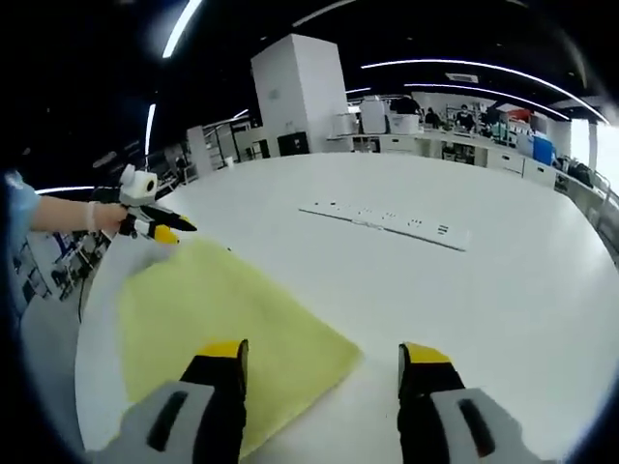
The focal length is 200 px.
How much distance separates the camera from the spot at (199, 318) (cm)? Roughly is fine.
18 centimetres
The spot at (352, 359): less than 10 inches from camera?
yes
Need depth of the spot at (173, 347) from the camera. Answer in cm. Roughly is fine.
15 centimetres
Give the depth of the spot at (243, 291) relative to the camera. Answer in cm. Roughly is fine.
20 centimetres
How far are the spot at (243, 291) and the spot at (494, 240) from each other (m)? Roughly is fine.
0.33 metres
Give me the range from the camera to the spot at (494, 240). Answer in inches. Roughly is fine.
8 inches
